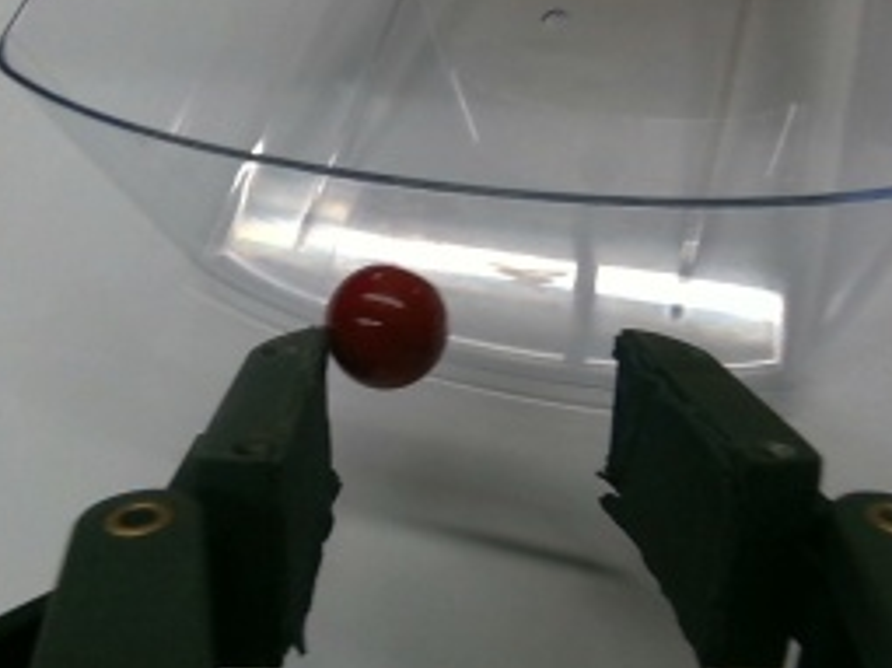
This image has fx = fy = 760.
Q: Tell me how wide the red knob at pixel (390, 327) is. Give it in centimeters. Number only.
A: 1.5
